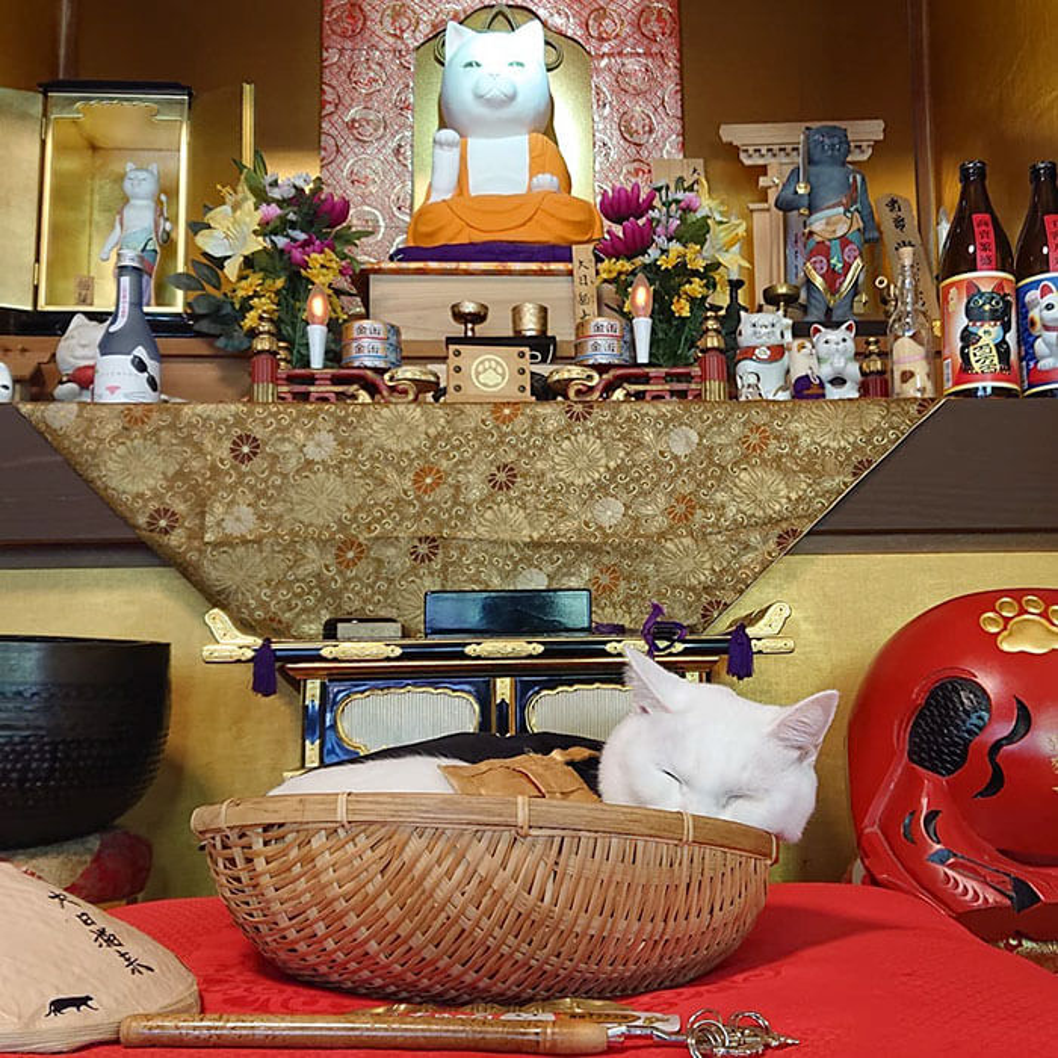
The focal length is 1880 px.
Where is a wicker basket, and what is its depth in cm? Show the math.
Location: (482, 894)
Opposite edges: (215, 880), (759, 903)
Span in the image = √((759 - 215)² + (903 - 880)²) = 544 px
Real span ≈ 33.3 cm
Depth = focal length × real span / span in the image = 1880 × 33.3 / 544 = 115.1 cm
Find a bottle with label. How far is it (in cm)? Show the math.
Location: (977, 298)
Opposite edges: (971, 162), (983, 395)
Span in the image = √((983 - 971)² + (395 - 162)²) = 233 px
Real span ≈ 23.1 cm
Depth = focal length × real span / span in the image = 1880 × 23.1 / 233 = 186.4 cm
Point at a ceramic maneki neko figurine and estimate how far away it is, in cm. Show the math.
Location: (498, 159)
Opposite edges: (491, 32), (501, 259)
Span in the image = √((501 - 491)² + (259 - 32)²) = 227 px
Real span ≈ 30.3 cm
Depth = focal length × real span / span in the image = 1880 × 30.3 / 227 = 250.9 cm
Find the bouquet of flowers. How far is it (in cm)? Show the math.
Location: (269, 259)
Opposite edges: (218, 345), (319, 179)
Span in the image = √((319 - 218)² + (345 - 179)²) = 194 px
Real span ≈ 21.3 cm
Depth = focal length × real span / span in the image = 1880 × 21.3 / 194 = 206.4 cm
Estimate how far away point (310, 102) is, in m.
2.836
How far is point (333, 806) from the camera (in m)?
1.139
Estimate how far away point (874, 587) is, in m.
1.873
